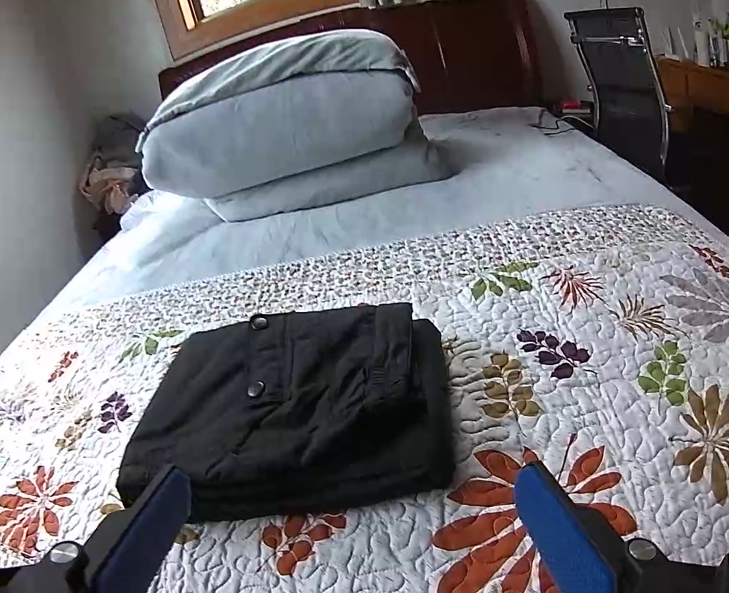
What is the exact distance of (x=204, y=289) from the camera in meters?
0.797

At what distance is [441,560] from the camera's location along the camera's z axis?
0.265 metres

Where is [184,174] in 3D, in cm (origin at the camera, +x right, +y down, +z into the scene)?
(-45.7, -32.6, 94.6)

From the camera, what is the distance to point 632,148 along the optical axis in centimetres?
114.1

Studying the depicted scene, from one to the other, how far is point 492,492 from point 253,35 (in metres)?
2.112

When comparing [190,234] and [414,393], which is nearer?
[414,393]

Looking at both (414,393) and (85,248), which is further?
(85,248)

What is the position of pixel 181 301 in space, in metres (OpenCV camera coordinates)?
(-0.379, 0.003, 0.785)

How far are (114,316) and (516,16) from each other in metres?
2.008

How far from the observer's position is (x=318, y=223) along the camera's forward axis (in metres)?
0.947

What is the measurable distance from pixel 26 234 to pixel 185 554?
182.6cm

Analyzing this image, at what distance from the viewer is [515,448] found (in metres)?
0.336

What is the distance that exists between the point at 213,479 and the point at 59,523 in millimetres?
280

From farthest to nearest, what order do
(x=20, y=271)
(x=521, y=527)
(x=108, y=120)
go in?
1. (x=108, y=120)
2. (x=20, y=271)
3. (x=521, y=527)

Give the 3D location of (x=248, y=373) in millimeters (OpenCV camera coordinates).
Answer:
(-120, 78, 404)

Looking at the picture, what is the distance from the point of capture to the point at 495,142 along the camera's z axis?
3.876 feet

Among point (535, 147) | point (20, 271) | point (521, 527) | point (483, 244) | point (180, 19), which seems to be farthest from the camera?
point (180, 19)

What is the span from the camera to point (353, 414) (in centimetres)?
31.7

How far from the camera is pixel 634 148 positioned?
1131 mm

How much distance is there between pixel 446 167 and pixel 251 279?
564 millimetres

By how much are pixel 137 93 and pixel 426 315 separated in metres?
2.201

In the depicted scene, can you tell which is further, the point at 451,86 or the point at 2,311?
the point at 451,86

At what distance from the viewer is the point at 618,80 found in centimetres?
106.2
